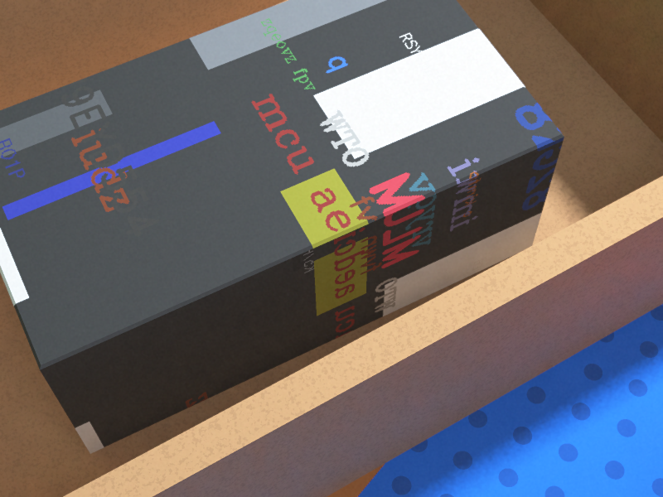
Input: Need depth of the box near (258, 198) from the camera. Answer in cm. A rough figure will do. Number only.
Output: 30
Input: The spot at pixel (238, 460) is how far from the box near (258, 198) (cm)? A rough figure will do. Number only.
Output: 8
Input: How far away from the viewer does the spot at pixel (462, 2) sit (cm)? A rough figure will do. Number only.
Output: 43
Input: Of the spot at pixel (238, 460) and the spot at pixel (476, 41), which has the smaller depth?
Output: spot at pixel (238, 460)
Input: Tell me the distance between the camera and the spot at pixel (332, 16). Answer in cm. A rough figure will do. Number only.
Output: 34
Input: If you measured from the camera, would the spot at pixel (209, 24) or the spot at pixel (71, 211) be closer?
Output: spot at pixel (71, 211)
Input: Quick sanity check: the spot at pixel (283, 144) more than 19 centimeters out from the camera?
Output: yes
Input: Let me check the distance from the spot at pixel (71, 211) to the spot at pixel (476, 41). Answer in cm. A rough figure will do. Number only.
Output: 14
